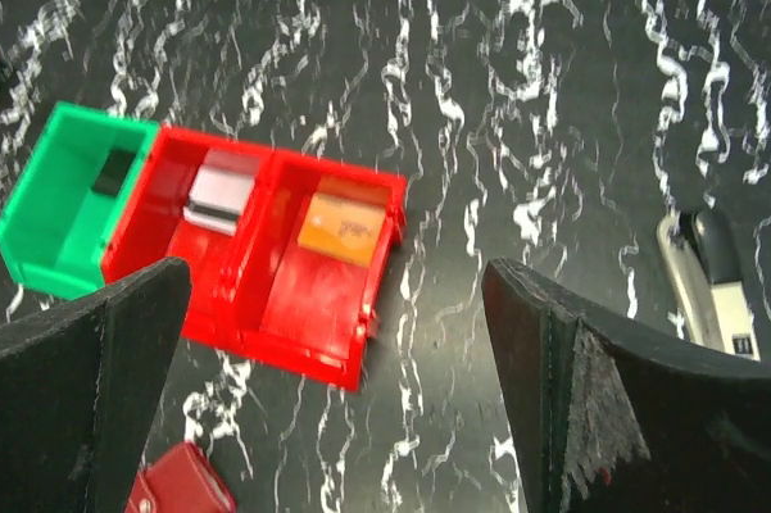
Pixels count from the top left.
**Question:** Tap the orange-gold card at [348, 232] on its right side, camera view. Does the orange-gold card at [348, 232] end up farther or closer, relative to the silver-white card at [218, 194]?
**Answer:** closer

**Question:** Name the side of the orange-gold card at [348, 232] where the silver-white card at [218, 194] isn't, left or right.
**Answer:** right

